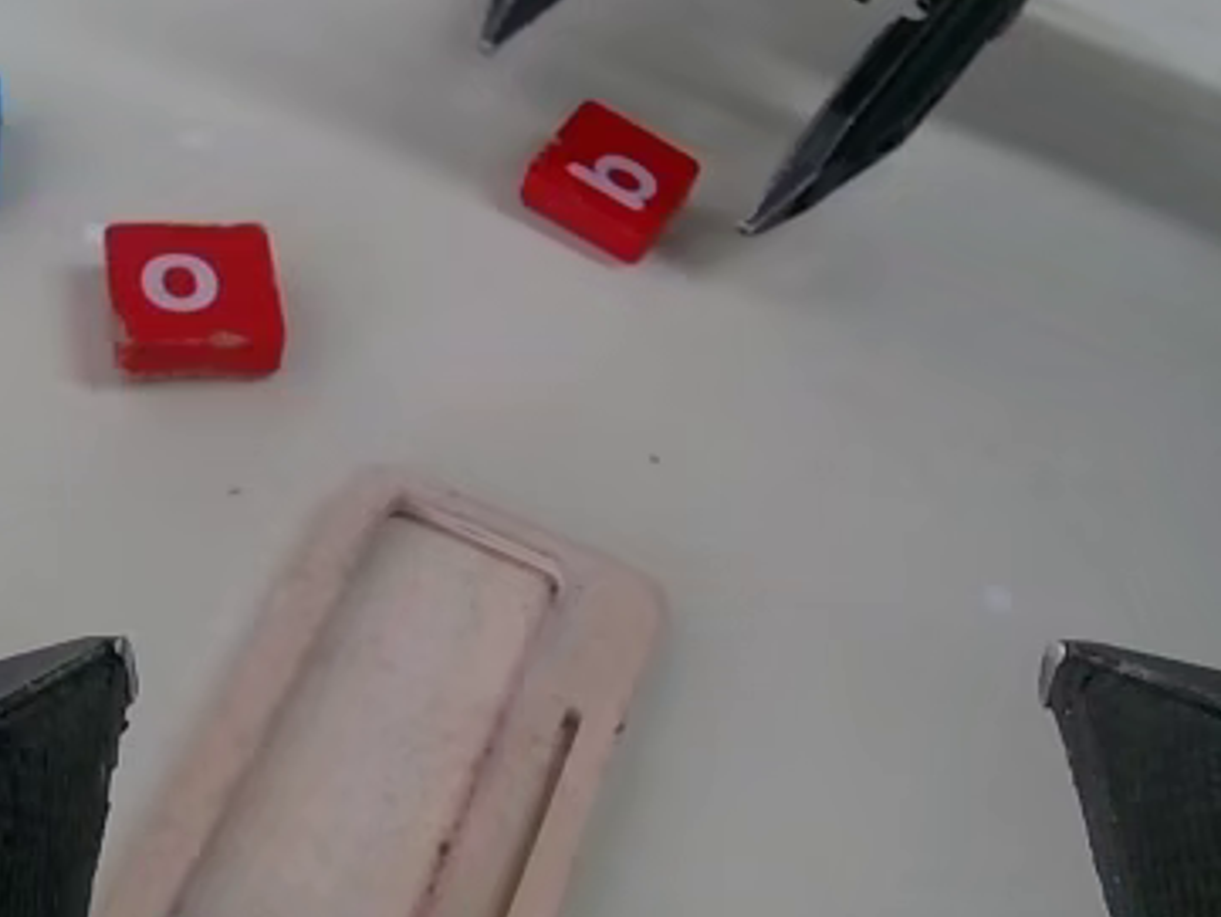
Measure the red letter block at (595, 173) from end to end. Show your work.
Physical size ≈ 2.9 cm
Opposite edges: (550, 147), (670, 217)
Size in the image = √((670 - 550)² + (217 - 147)²) = 139 px
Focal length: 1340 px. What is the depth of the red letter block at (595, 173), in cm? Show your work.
Depth = focal length × physical size / size in the image = 1340 × 2.9 / 139 = 28.0 cm
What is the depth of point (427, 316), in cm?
25.3
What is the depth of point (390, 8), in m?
0.294
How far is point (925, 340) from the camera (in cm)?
28.2
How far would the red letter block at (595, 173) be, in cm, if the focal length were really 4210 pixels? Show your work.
Depth = focal length × physical size / size in the image = 4210 × 2.9 / 139 = 87.8 cm
